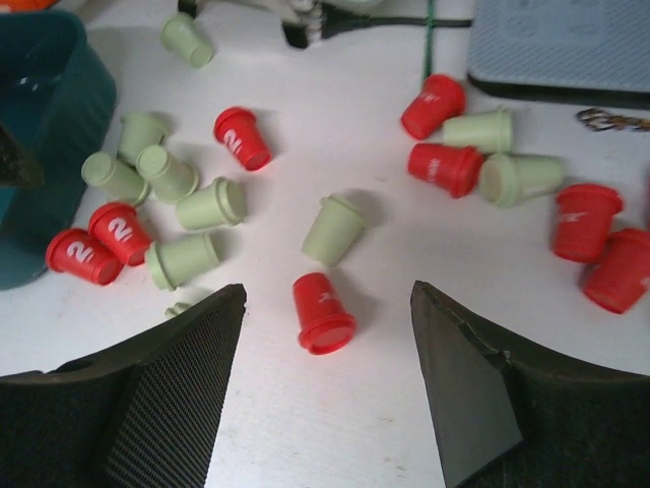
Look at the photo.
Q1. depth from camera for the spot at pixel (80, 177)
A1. roughly 13.1 inches

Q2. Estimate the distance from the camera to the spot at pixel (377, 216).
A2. roughly 11.2 inches

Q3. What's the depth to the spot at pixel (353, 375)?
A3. roughly 9.7 inches

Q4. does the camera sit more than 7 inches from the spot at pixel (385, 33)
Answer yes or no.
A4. yes

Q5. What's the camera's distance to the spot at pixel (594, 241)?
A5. roughly 9.1 inches

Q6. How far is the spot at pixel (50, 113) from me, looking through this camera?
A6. roughly 11.6 inches

